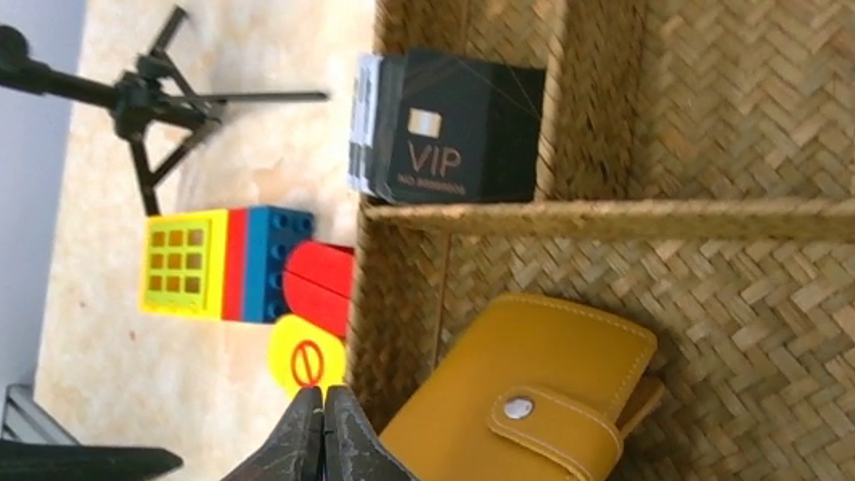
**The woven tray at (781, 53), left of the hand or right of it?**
right

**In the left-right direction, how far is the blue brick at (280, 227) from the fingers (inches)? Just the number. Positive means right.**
-1.2

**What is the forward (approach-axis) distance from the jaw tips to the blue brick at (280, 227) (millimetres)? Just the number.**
192

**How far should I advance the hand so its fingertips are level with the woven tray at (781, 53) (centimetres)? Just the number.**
12.8

